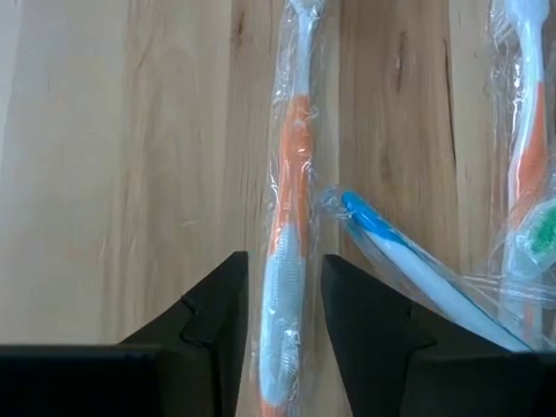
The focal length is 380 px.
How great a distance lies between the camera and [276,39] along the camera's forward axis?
15.4 cm

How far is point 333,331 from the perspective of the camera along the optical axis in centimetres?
9.7

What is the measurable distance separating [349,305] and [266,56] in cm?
10.9

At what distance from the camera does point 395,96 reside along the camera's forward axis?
0.150 m

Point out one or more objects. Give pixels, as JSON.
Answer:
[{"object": "orange toothbrush", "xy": [285, 250]}]

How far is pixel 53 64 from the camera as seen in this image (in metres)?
0.152

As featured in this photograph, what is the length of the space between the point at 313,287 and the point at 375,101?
76 millimetres

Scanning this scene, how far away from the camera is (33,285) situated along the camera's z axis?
137 mm

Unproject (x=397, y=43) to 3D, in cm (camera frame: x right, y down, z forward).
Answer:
(4.8, -6.6, 15.3)

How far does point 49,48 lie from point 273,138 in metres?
0.104

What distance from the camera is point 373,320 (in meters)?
0.072

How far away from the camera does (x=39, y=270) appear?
0.138 meters

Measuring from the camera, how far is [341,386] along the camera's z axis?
0.132m

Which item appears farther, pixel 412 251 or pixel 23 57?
pixel 23 57

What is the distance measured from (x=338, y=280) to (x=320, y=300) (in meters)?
0.047

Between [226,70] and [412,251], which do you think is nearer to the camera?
[412,251]

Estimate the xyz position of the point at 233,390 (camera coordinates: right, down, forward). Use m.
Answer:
(-0.009, 0.038, 0.078)
